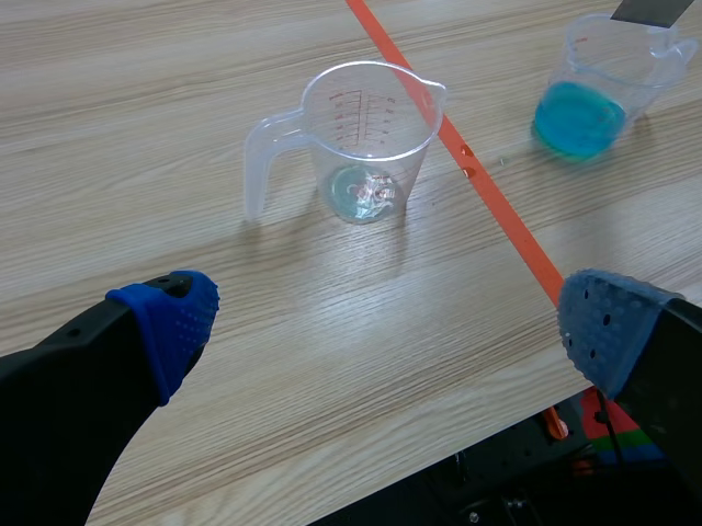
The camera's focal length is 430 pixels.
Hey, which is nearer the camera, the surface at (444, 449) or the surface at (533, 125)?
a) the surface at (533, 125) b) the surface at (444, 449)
b) the surface at (444, 449)
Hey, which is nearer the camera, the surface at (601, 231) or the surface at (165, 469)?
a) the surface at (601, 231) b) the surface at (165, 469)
b) the surface at (165, 469)
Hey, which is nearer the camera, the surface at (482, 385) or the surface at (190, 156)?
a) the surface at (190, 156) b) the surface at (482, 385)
b) the surface at (482, 385)
